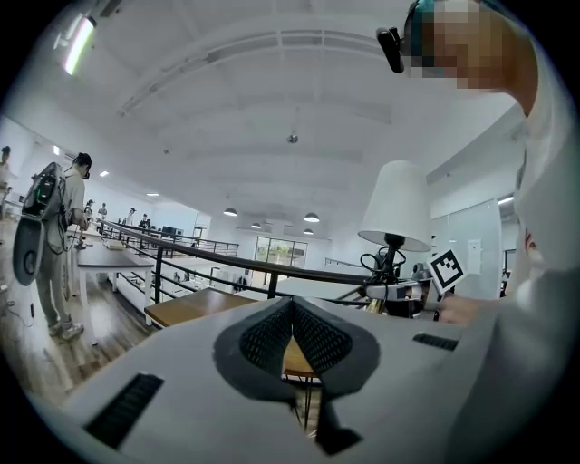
the lamp @ <397, 207> distance to camera = 0.2 meters
the spot at <336, 198> → the lamp @ <397, 207> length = 5.6 meters
the spot at <246, 107> depth estimate = 2.0 meters
camera distance difference the spot at <302, 255> vs the spot at <336, 198> = 1.5 meters
range the spot at <294, 149> to the spot at <246, 107> = 1.5 meters
closer to camera (the spot at <223, 146> vs the spot at <282, 176>) = the spot at <223, 146>
nearer the camera, the spot at <275, 110> or the spot at <294, 149> = the spot at <275, 110>
